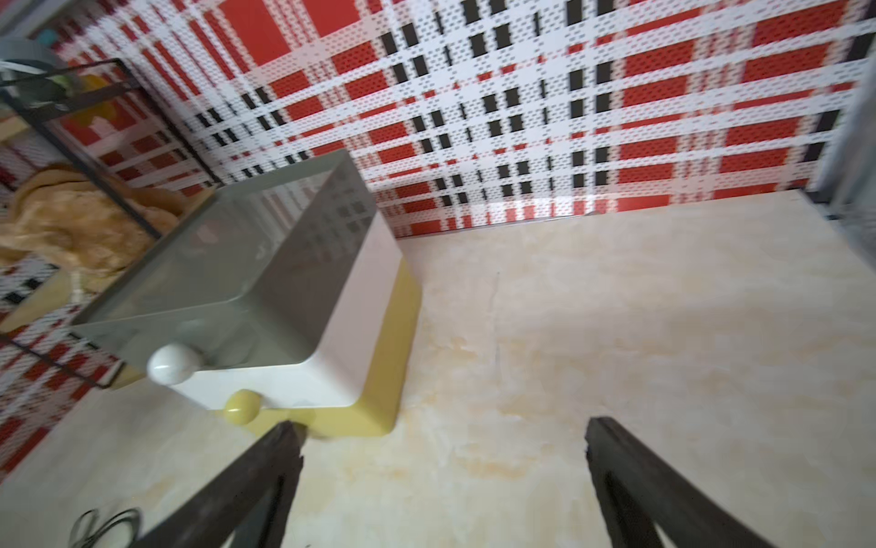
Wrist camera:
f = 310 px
Input: Relative to my gripper, is the yellow knob at (244,402) on the left or the right?
A. left
B. right
Output: A
Input: Would a move to the left bring the gripper in line with the white knob at (174,362)?
A. Yes
B. No
Output: A
Input: Find the distance between the yellow knob at (244,402) and the camera.
A. 7.4 cm
B. 27.2 cm
C. 14.2 cm
Output: B
